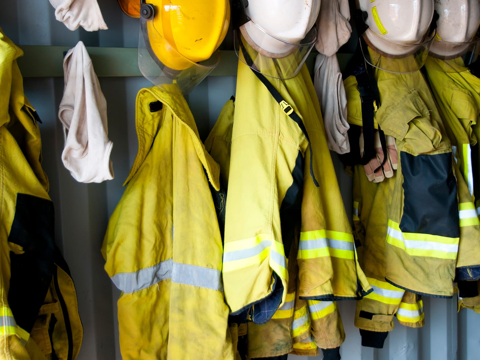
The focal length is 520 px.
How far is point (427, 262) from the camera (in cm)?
152.5
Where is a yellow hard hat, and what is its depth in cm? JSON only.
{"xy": [179, 16], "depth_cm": 120.1}
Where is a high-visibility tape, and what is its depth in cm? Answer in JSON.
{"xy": [168, 273], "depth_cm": 131.2}
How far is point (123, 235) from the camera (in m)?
1.259
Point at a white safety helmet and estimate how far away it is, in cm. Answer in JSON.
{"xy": [273, 5], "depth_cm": 127.1}
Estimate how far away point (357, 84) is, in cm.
163.2
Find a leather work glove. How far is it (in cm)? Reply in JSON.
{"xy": [379, 159], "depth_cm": 164.7}
